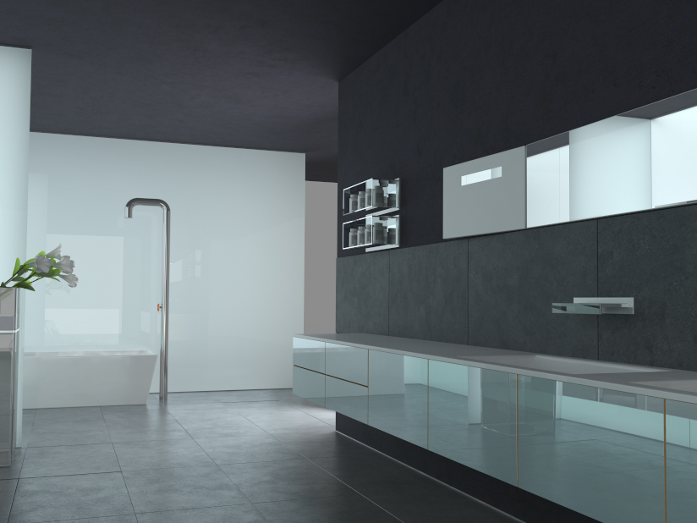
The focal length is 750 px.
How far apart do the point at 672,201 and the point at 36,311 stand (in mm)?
9231

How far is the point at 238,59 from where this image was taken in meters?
7.47

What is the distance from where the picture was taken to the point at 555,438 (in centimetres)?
328

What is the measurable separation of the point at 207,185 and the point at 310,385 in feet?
19.0

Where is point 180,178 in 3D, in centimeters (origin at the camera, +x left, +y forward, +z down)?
(255, 1139, -127)

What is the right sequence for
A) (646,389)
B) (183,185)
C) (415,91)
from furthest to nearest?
(183,185) → (415,91) → (646,389)

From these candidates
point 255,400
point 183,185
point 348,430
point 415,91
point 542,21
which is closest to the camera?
point 542,21

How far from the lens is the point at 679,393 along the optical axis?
8.62ft

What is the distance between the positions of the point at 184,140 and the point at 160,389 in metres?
3.70

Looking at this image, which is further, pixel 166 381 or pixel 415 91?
pixel 166 381

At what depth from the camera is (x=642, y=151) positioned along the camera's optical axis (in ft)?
12.5

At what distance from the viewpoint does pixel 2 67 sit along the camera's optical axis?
7.04m

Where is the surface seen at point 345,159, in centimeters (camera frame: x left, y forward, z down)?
(3, 798, -108)

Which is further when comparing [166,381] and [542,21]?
[166,381]

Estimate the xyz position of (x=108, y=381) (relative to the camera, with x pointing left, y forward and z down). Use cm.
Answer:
(314, 976, 157)

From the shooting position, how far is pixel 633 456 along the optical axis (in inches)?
111

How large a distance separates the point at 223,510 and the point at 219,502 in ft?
0.71

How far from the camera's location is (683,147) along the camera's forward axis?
3571mm

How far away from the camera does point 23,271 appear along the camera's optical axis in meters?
6.39

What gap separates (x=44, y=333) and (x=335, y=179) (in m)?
6.44

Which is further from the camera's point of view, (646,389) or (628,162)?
(628,162)

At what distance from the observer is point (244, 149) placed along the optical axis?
11767mm

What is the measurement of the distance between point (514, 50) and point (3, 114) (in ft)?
15.7
